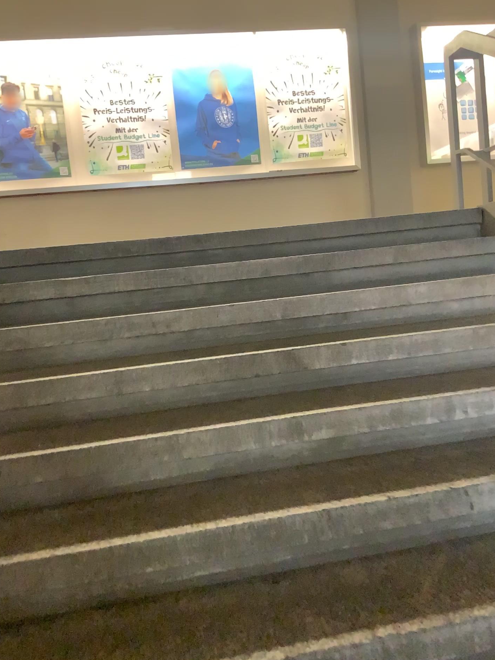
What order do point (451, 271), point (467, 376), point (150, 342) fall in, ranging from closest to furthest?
point (467, 376), point (150, 342), point (451, 271)

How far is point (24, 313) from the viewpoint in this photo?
2.32 meters

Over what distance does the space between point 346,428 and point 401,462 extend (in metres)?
0.19

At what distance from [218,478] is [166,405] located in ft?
1.19

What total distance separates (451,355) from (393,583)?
971mm

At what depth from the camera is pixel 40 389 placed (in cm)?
185

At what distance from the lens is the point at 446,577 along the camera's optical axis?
133 centimetres

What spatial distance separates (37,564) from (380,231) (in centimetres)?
214

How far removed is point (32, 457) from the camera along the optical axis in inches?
62.0

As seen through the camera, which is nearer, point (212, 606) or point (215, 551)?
point (212, 606)

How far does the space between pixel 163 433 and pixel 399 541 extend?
71 cm

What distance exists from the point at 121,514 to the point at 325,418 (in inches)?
25.9

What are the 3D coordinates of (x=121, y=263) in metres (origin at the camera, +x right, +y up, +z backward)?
(-0.60, 0.32, -2.64)

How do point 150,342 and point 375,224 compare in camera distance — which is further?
point 375,224

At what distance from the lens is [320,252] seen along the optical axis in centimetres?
265

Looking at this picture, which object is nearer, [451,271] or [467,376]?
[467,376]

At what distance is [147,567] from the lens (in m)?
1.37

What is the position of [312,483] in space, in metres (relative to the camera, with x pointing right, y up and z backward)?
(0.18, -0.43, -1.56)

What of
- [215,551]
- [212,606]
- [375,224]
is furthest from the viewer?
[375,224]

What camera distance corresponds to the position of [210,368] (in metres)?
1.94

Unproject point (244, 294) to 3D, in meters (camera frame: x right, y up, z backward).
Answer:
(-0.01, 0.15, -2.41)

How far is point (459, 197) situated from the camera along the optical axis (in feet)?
9.97

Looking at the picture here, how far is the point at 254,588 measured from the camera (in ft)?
4.43
